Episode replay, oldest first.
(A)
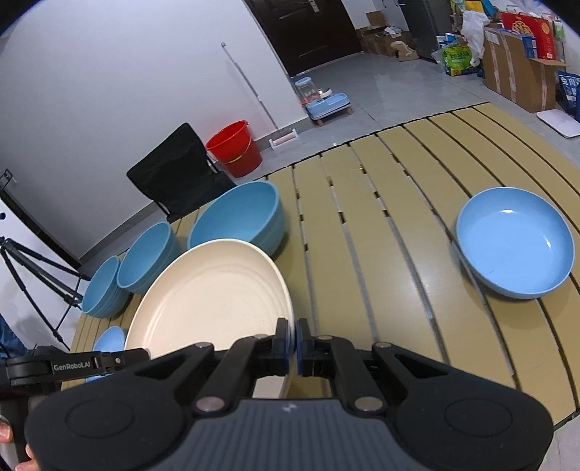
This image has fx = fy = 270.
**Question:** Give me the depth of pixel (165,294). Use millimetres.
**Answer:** 225

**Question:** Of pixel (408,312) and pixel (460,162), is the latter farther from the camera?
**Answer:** Yes.

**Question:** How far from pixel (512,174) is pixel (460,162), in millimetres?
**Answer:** 85

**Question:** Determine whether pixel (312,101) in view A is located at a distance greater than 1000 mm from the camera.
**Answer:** Yes.

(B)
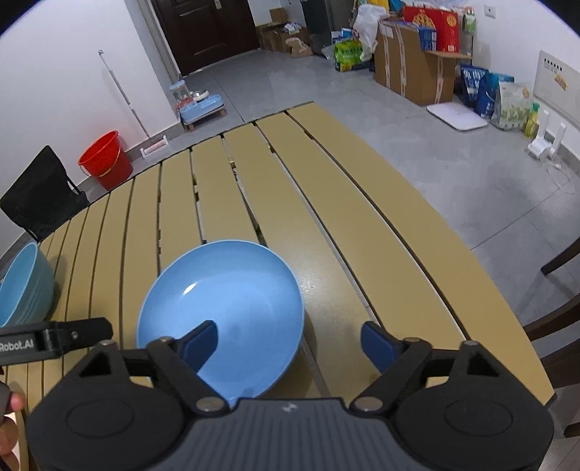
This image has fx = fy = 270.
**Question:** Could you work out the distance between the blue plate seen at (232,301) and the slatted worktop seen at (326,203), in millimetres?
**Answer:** 134

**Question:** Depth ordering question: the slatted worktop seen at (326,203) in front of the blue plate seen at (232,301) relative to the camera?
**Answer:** No.

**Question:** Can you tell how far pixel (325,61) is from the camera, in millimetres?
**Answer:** 1976

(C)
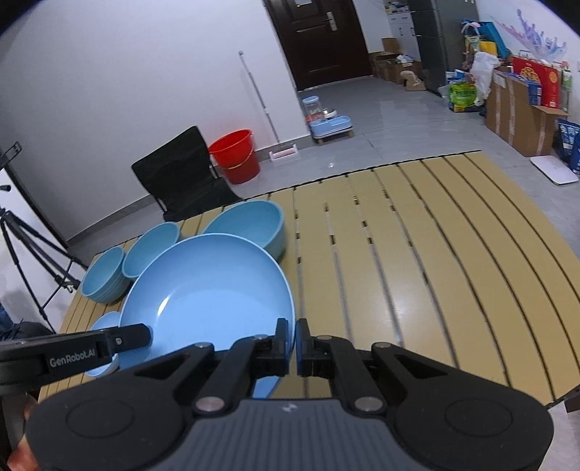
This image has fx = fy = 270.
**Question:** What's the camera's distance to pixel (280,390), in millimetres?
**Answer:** 293

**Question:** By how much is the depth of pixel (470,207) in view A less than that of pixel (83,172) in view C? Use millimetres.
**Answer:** 1577

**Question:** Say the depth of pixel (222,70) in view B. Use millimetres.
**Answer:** 2490

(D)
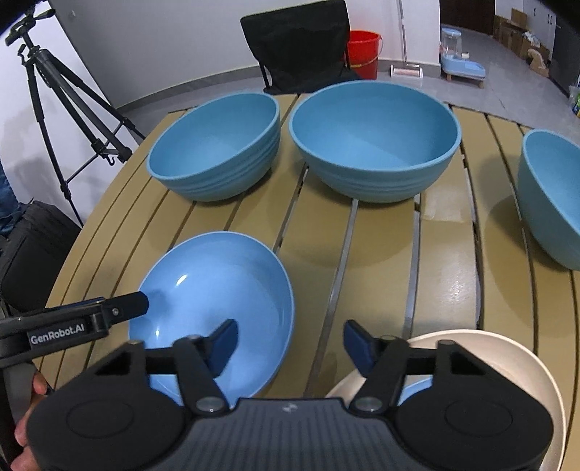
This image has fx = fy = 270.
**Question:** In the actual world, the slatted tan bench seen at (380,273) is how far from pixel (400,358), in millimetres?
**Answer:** 136

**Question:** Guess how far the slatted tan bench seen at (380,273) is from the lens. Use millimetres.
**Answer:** 204

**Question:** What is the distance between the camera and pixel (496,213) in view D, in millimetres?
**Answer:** 201

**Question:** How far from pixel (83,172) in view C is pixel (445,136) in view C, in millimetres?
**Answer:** 2993

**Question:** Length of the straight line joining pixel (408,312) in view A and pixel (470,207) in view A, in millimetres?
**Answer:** 136

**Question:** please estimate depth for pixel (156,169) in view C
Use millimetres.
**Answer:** 1052

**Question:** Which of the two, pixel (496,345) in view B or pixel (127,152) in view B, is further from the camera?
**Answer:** pixel (127,152) in view B

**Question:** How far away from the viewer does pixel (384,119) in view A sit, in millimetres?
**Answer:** 1428

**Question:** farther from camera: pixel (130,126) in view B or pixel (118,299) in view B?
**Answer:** pixel (130,126) in view B

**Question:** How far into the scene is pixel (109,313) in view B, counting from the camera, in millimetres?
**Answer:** 247

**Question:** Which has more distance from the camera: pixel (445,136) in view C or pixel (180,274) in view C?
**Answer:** pixel (445,136) in view C

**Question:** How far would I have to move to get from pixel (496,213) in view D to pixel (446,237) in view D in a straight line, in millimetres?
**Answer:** 68

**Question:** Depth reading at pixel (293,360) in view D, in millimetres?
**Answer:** 186

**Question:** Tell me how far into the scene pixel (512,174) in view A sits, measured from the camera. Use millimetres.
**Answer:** 267

